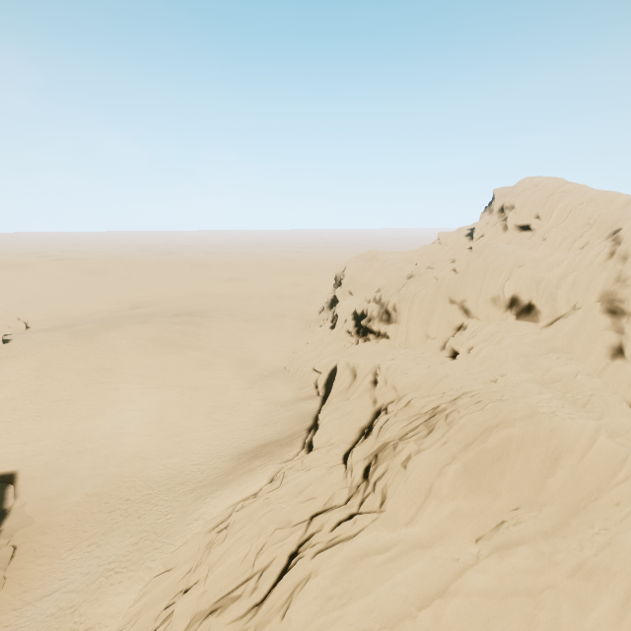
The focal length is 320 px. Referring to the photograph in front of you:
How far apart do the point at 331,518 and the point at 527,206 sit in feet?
124

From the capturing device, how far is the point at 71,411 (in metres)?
30.2

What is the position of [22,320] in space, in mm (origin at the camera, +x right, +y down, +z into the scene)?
(-51685, 956, 55594)

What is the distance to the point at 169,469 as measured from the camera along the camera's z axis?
27.6 metres

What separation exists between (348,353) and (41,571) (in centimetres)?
2822

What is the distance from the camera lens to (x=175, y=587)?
17.9 m

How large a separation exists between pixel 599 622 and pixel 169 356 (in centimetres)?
4286

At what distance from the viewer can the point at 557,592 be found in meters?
11.6

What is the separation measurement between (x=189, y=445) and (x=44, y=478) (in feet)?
35.1

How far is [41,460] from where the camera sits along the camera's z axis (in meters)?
25.8

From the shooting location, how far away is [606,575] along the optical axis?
1159 centimetres

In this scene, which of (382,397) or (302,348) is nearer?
(382,397)

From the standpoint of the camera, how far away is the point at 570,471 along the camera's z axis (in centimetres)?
1398

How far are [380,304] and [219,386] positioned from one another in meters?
22.0

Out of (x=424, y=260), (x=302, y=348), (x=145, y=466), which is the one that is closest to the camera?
(x=145, y=466)

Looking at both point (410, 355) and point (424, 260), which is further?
point (424, 260)

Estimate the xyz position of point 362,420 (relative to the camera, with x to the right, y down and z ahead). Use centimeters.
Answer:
(337, 755, 2269)

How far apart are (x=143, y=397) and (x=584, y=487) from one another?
36352 millimetres

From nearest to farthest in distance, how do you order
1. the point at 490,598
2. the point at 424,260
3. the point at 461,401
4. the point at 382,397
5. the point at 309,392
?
the point at 490,598, the point at 461,401, the point at 382,397, the point at 309,392, the point at 424,260

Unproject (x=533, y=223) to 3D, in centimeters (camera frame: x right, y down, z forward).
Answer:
(2356, -994, 3403)

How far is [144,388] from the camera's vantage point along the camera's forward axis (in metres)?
35.0

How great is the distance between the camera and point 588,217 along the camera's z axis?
30.5 metres

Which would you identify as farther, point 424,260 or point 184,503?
point 424,260
